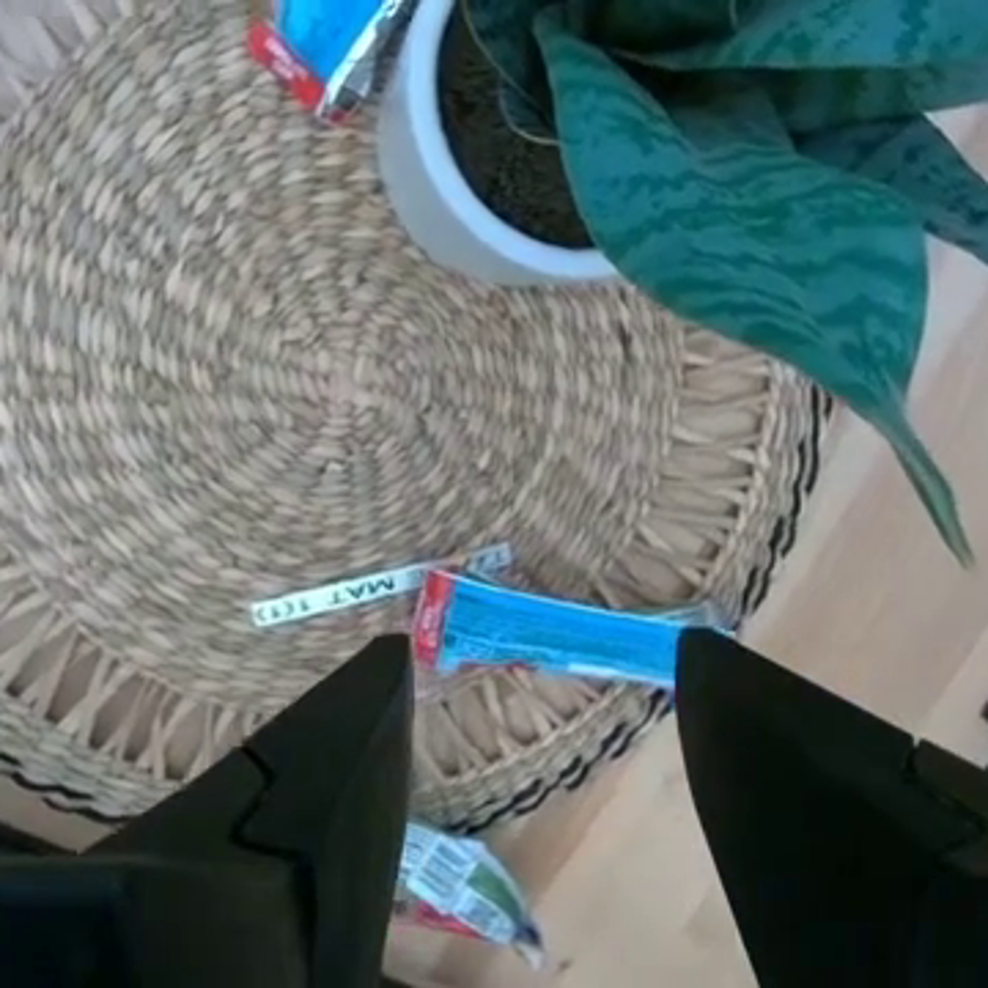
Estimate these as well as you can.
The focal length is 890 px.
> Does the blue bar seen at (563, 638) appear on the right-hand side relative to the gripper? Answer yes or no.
Yes
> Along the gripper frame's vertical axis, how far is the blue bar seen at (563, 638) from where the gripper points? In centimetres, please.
9.6 centimetres down
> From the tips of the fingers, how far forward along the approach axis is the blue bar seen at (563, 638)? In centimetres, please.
18.1 centimetres
